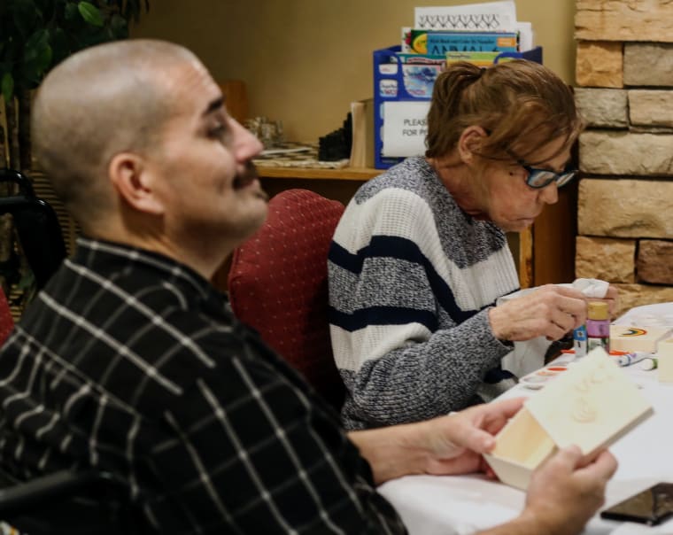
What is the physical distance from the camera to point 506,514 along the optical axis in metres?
1.29

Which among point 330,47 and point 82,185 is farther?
point 330,47

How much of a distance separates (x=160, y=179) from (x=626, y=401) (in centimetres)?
59

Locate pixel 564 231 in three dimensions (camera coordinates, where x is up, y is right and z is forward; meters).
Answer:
(0.12, 0.76, 3.63)

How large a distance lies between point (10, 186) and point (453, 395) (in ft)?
7.95

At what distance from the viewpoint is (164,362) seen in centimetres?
105

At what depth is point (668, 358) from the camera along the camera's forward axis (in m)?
1.76

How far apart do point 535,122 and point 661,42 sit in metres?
1.55

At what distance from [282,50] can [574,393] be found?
3032 millimetres

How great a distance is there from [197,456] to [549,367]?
97 cm

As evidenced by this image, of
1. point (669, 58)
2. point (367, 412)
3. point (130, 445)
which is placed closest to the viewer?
point (130, 445)

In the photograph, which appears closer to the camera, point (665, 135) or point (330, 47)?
point (665, 135)

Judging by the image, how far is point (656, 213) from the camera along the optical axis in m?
3.44

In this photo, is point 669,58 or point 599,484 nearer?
point 599,484

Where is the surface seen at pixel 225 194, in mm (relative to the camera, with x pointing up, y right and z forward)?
(80, -122, 1196)

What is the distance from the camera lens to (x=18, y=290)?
3.86m

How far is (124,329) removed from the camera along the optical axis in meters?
1.09

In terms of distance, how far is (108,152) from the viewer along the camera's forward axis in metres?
1.14

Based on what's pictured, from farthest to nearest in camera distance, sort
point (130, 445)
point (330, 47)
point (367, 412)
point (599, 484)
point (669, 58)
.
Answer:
point (330, 47) > point (669, 58) > point (367, 412) > point (599, 484) > point (130, 445)

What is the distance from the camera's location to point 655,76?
3359mm

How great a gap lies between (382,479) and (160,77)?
615mm

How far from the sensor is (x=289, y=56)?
412 cm

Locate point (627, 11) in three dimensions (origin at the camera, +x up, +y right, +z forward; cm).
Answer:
(78, 88, 330)
